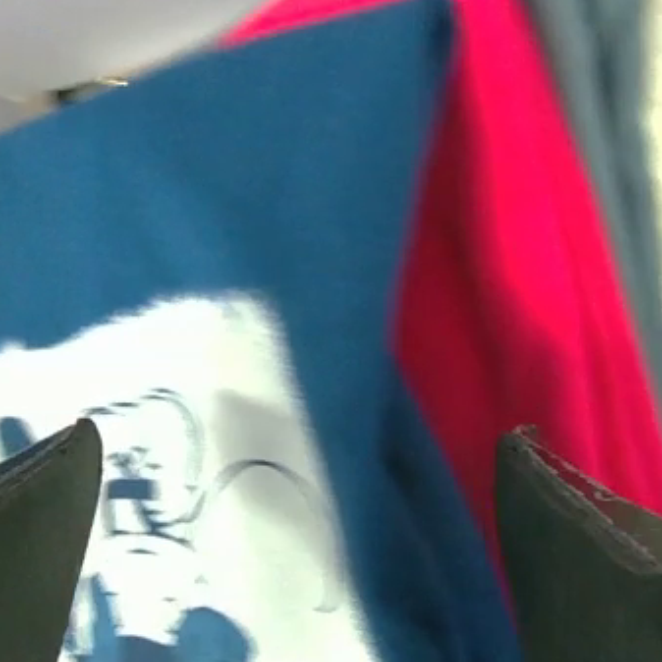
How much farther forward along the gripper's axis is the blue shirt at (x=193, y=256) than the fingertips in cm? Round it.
5 centimeters
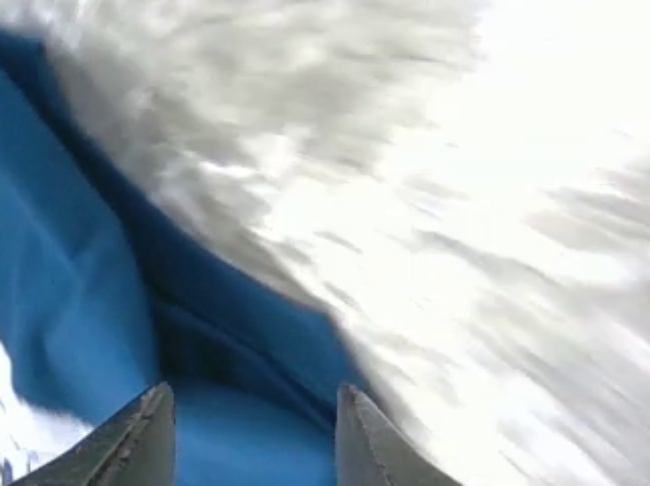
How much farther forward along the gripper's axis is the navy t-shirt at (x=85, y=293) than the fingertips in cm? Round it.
6 centimeters
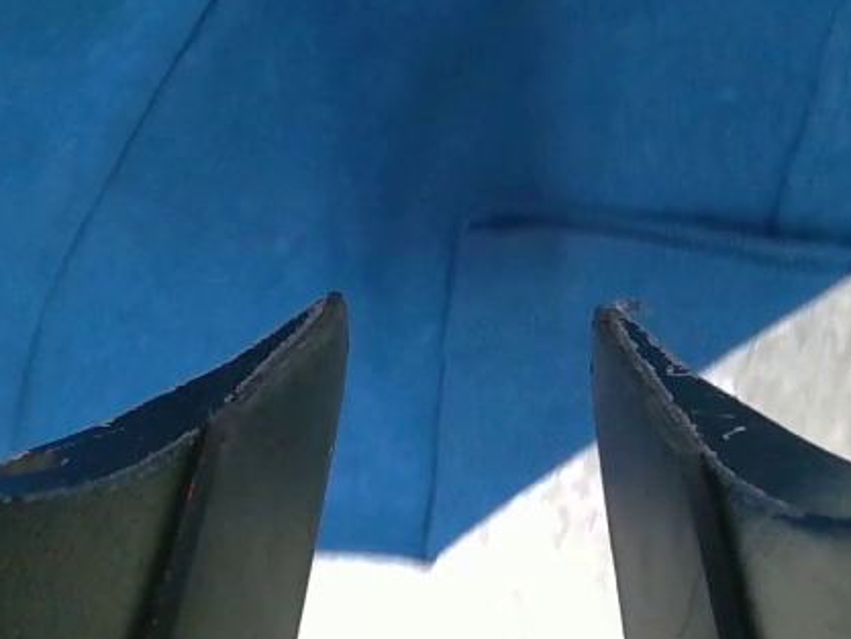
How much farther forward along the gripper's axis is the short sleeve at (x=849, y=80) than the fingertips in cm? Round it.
5 centimeters
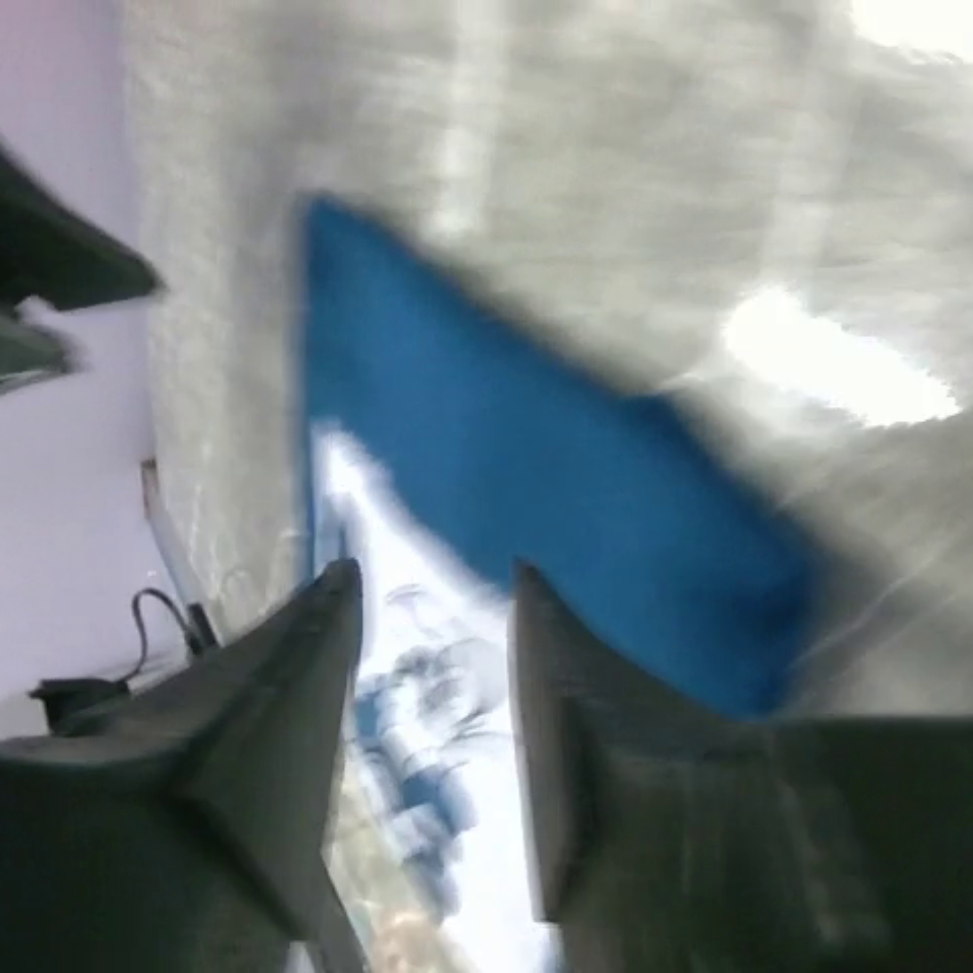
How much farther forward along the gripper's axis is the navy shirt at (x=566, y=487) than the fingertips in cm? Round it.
3 centimeters
